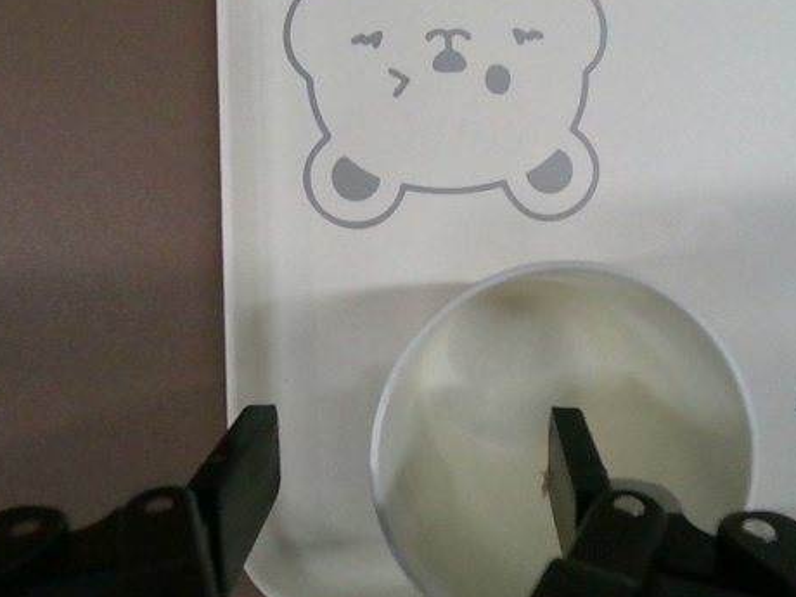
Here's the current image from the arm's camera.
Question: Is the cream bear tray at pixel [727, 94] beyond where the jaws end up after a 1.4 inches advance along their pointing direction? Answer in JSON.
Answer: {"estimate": true}

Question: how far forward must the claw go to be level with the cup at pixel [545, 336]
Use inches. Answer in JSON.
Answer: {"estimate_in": 1.7}

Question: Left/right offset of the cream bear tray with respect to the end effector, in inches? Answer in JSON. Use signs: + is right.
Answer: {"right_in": 4.0}

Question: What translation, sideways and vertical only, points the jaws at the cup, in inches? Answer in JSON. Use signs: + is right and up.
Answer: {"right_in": 1.5, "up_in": 0.7}

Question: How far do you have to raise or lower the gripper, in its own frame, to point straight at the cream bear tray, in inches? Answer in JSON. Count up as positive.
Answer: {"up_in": 3.7}

